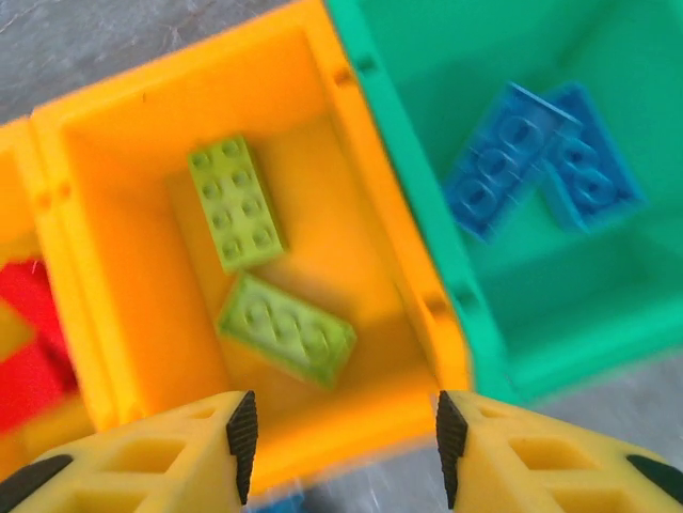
[request] The long lime green brick at <297, 336> vs. the orange bin at <271, 80>: which is farther from the gripper fingertips? Return JSON.
[reply] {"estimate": "orange bin"}
[request] For moving the long lime green brick at <297, 336> to the blue brick at <498, 168>, state the direction in the image: up or down. Return JSON.
[reply] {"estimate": "up"}
[request] To open up space between the gripper and the blue brick at <498, 168>, which way should the gripper move sideways? Return JSON.
[reply] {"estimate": "left"}
